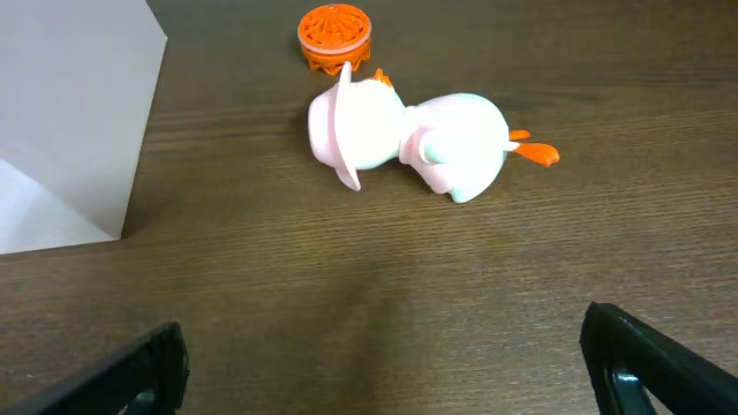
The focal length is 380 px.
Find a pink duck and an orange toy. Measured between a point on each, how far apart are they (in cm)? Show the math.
Pink duck: pixel (403, 131), depth ~ 19.3 cm
Orange toy: pixel (334, 32), depth ~ 25.8 cm
Difference across the image ~ 9.1 cm
Depth difference = 25.8 - 19.3 = 6.5 cm
Straight-line distance = sqrt(difference across the image**2 + depth difference**2) = sqrt(9.1**2 + 6.5**2) = 11.2 cm
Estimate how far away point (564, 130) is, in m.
0.234
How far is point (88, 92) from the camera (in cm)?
19.8
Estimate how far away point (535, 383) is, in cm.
16.4
